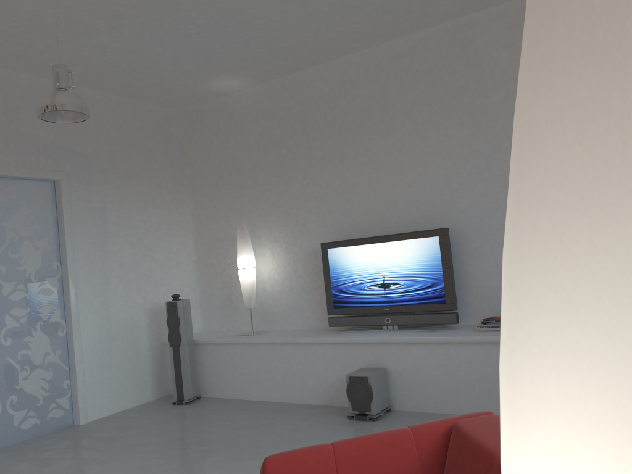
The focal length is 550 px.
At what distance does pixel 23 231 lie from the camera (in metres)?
5.28

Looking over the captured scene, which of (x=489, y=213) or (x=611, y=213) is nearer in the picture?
(x=611, y=213)

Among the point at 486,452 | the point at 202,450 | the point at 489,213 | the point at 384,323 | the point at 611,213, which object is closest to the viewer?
the point at 611,213

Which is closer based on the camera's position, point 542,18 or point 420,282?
point 542,18

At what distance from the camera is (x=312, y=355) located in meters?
5.33

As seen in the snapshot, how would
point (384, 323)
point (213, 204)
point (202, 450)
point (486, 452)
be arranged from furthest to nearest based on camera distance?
point (213, 204) → point (384, 323) → point (202, 450) → point (486, 452)

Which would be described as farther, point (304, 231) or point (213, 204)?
point (213, 204)

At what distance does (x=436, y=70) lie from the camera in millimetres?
5223

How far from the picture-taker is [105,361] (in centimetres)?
576

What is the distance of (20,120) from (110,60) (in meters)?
1.05

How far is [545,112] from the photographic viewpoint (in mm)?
325

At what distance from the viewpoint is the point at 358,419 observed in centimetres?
468

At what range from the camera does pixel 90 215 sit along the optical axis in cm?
581

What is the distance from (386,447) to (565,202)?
1.91m

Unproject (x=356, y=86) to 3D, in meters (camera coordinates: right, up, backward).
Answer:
(0.42, 1.57, -5.69)

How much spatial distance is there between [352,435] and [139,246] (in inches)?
133

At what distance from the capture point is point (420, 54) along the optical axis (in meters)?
5.30

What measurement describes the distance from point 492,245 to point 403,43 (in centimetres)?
217

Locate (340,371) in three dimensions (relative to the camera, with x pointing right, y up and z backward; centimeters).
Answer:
(24, -127, -516)

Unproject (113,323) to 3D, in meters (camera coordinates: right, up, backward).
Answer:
(-2.18, -0.93, -5.89)

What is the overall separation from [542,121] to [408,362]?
4649 mm

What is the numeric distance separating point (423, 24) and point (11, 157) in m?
4.09

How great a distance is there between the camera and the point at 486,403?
4421 mm
